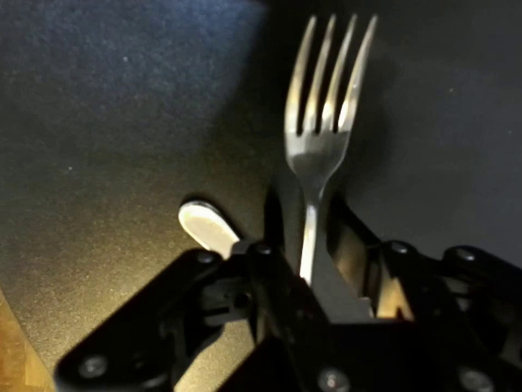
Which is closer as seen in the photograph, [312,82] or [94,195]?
[312,82]

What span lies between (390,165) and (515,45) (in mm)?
55

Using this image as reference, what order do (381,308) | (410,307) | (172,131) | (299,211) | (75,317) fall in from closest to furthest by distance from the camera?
(410,307)
(381,308)
(172,131)
(299,211)
(75,317)

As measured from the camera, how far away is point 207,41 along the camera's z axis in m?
0.131

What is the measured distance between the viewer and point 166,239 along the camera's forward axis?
0.174 metres

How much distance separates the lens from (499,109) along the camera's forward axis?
14.9 cm

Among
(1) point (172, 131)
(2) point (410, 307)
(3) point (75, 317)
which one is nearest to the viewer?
(2) point (410, 307)

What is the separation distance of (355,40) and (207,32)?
48 mm

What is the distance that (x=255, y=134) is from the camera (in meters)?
0.149

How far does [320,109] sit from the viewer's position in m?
0.140

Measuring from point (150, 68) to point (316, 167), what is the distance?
6.8 cm

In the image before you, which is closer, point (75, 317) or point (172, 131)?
point (172, 131)

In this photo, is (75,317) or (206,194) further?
(75,317)

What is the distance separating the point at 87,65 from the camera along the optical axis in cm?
13.2

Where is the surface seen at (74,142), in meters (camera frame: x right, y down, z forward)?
(-0.070, -0.020, 0.147)

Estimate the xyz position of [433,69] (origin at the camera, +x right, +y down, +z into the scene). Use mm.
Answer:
(59, -43, 140)

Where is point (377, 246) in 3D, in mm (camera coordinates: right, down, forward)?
(38, 16, 134)

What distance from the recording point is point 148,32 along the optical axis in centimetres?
12.8

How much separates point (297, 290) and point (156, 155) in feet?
0.269

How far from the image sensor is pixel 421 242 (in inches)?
7.18

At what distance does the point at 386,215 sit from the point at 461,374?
0.346 ft

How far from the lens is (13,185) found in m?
0.155

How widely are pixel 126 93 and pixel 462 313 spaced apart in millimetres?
121
